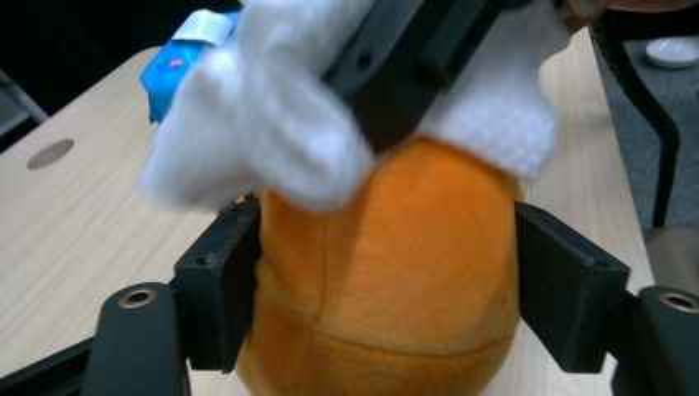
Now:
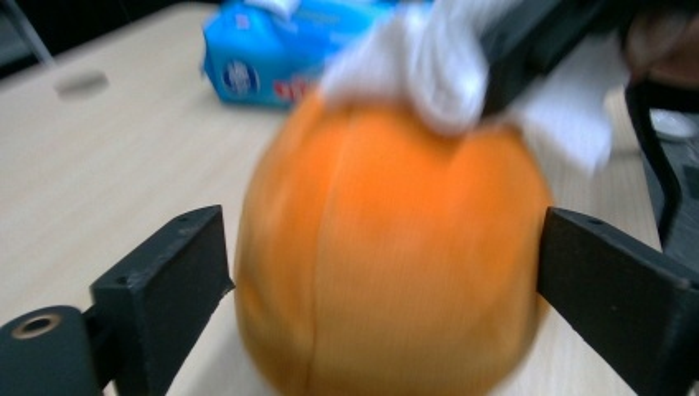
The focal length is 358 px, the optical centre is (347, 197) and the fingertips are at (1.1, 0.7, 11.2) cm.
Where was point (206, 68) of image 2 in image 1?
[154, 116]
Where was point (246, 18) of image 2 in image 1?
[179, 57]
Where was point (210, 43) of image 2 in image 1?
[150, 91]
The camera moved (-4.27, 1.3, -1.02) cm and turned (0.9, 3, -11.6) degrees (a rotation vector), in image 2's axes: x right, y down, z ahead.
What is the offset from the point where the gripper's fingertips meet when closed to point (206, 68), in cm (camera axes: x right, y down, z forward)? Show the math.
Match in image 1: (154, 116)
Lens distortion: small
Corrected for the turn = (154, 116) rotated by (-0.9, -3, 11.6) degrees = (151, 80)
Disparity in x = 151 - 206 = -55 px
Pixels from centre = 151 - 347 = -196 px
Depth = (focal length × move right - pixels from centre × move ahead) / disparity = (358 × (-4.27) - (-196) × (-1.02)) / (-55) = (-1528.66 - 199.92) / (-55) = -1728.58 / (-55) = 31.4 cm
Right of the camera = (x - centre x) × depth / focal length = (206 - 347) × 31.4 / 358 = -12.4 cm
Down from the camera = (y - centre y) × depth / focal length = (68 - 197) × 31.4 / 358 = -11.3 cm
From the fingertips = (right, down, depth) - fingertips = (-12.4, -11.3, 31.4) - (1.1, 0.7, 11.2) = (-13.5, -12.0, 20.2) cm
Between the fingers? no
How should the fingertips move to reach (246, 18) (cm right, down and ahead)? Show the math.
Match in image 1: (179, 57)
Lens distortion: small
Corrected for the turn = (179, 57) rotated by (-0.9, -3, 11.6) degrees = (189, 27)
Disparity in x = 189 - 246 = -57 px
Pixels from centre = 189 - 347 = -158 px
Depth = (focal length × move right - pixels from centre × move ahead) / disparity = (358 × (-4.27) - (-158) × (-1.02)) / (-57) = (-1528.66 - 161.16) / (-57) = -1689.82 / (-57) = 29.6 cm
Right of the camera = (x - centre x) × depth / focal length = (246 - 347) × 29.6 / 358 = -8.4 cm
Down from the camera = (y - centre y) × depth / focal length = (18 - 197) × 29.6 / 358 = -14.8 cm
From the fingertips = (right, down, depth) - fingertips = (-8.4, -14.8, 29.6) - (1.1, 0.7, 11.2) = (-9.5, -15.5, 18.4) cm
Between the fingers? no
